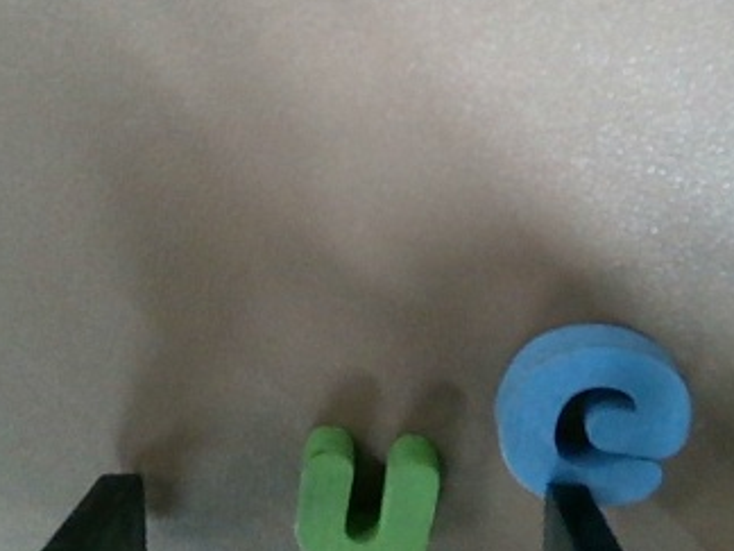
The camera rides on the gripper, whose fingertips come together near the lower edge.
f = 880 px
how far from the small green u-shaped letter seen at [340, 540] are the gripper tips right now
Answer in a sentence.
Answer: From the end effector fingertips to the small green u-shaped letter seen at [340, 540] it is 2.2 cm.
